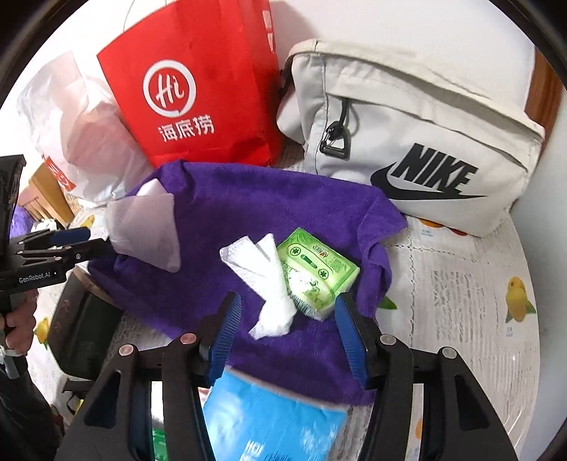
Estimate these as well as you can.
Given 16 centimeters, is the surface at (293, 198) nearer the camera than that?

nope

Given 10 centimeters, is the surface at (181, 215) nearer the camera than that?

nope

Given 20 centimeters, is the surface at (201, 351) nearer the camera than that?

yep

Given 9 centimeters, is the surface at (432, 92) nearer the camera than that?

nope

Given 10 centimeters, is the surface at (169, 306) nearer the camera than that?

nope

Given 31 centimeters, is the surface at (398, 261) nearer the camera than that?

yep

